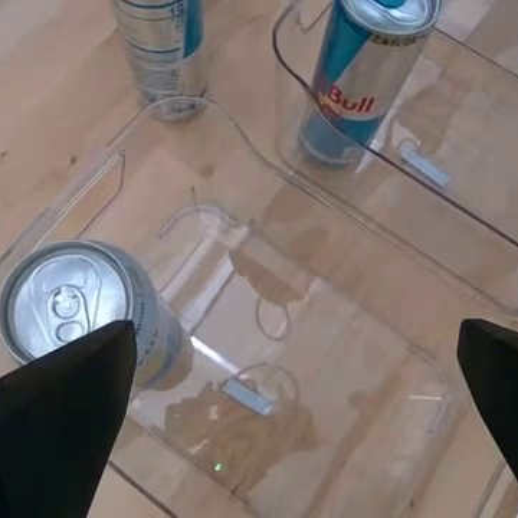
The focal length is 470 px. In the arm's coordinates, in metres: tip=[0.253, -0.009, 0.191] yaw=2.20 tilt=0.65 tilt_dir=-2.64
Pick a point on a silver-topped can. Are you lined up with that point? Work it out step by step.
Silver-topped can: pixel (68, 308)
Spot straight below the gripper: (241, 385)
Offset right in the picture: about -0.080 m
Offset up in the picture: about 0.025 m
Picture right, in the arm's axes = (cos(yaw), sin(yaw)) = (cos(2.20), sin(2.20)) = (-0.589, 0.808)
Picture up, in the arm's axes = (-sin(yaw), cos(yaw)) = (-0.808, -0.589)
Move = offset right * picture right + offset up * picture up = -0.080 * (-0.589, 0.808) + 0.025 * (-0.808, -0.589) = (0.027, -0.079) m
Goal = tip + move = (0.253, -0.009) + (0.027, -0.079) = (0.280, -0.088) m
Length of the move = sqrt(0.027^2 + (-0.079)^2) = 0.083 m
Lined up (within 0.02 m)? 0.083 >= 0.02, so no
